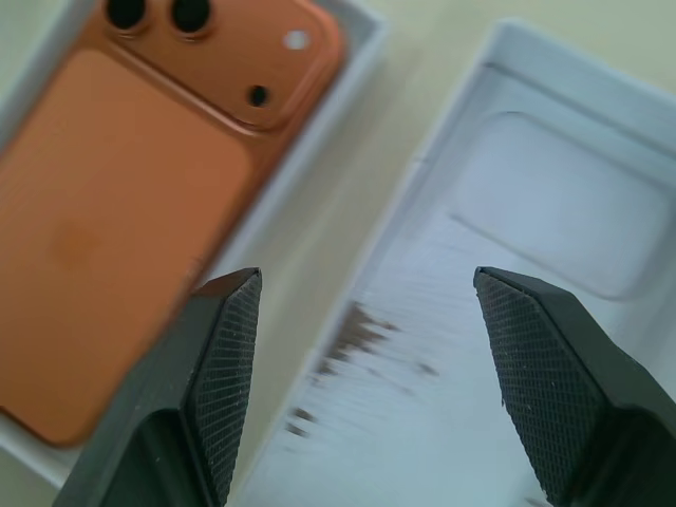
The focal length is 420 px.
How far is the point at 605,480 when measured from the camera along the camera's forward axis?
61 mm

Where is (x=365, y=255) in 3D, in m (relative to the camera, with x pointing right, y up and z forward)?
(0.012, -0.001, 0.146)

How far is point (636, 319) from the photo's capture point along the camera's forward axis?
13.9 cm

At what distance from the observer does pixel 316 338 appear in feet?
0.480

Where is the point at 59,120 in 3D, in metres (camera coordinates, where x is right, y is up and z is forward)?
(-0.089, 0.043, 0.134)

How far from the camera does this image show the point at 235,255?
0.453 ft

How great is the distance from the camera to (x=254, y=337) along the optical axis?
0.097 meters

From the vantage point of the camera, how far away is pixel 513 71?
141 millimetres

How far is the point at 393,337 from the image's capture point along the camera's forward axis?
0.144 metres

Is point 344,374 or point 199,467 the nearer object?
point 199,467

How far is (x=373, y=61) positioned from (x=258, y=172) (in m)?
0.057

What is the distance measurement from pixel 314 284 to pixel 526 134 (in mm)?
90

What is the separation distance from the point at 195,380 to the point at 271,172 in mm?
85

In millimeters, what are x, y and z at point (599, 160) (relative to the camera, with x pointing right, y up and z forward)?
(90, 31, 139)

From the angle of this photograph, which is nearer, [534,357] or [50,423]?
[534,357]

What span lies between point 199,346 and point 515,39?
14.2 centimetres

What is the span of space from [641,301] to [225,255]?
0.459ft

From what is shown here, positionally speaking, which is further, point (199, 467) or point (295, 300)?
point (295, 300)

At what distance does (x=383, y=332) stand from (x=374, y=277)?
19 millimetres

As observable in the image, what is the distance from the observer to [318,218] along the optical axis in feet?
0.481

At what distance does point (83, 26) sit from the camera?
0.440ft
